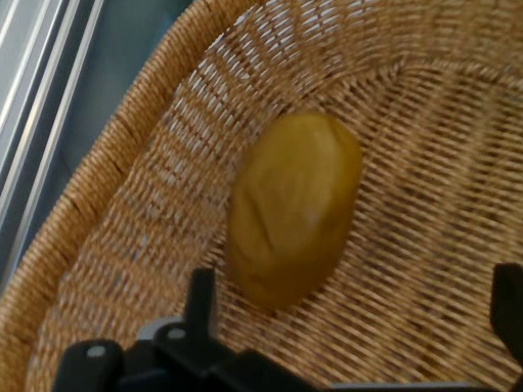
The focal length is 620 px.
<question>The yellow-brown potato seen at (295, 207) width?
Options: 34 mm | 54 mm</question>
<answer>54 mm</answer>
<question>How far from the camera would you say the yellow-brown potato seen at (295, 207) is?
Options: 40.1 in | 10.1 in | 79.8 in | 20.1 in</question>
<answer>10.1 in</answer>
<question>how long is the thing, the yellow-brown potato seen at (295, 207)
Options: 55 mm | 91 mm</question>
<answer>91 mm</answer>
